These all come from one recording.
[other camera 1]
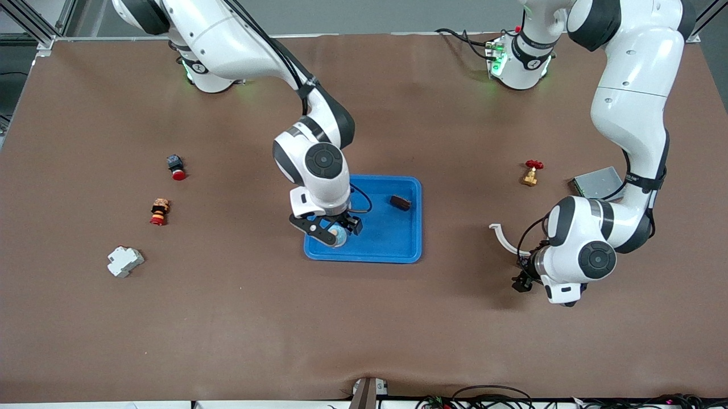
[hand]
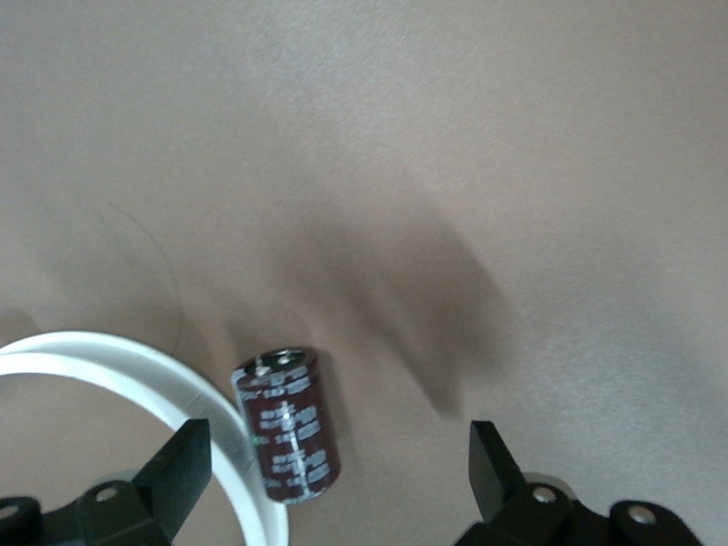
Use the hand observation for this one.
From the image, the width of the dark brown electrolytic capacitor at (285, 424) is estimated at 2.6cm.
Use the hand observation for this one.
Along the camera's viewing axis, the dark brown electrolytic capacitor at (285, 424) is 14.2cm out.
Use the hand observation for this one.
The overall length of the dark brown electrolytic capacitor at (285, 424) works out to 5.3cm.
